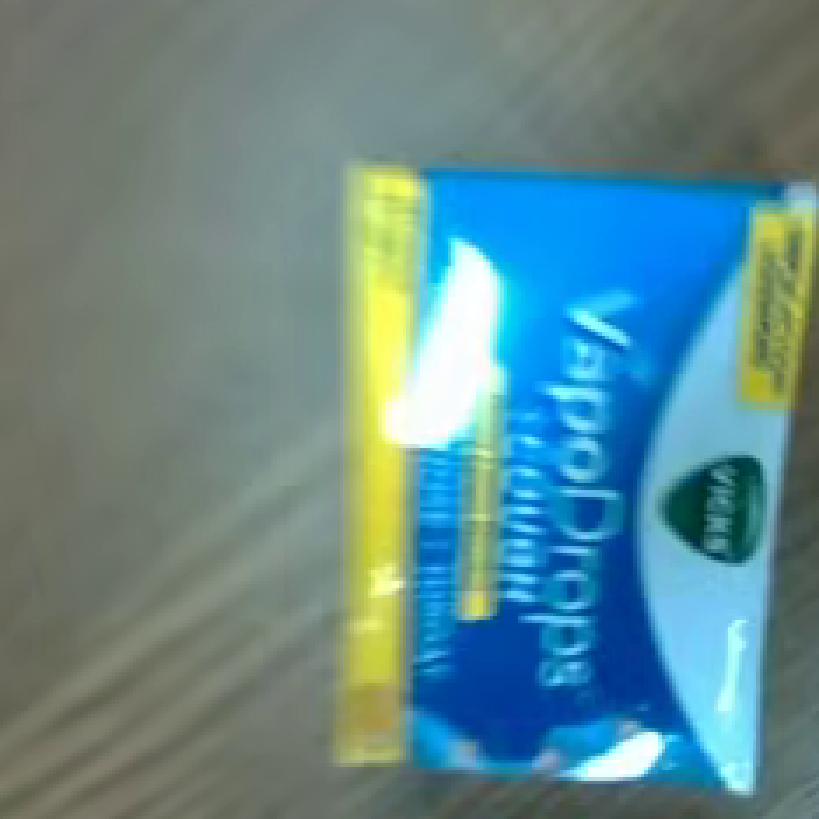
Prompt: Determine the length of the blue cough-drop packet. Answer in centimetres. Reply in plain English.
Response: Around 11 cm long.

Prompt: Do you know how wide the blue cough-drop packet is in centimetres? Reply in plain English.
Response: That'd be about 8 cm.

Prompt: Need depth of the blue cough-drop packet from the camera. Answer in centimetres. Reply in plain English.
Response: 20 cm, roughly.

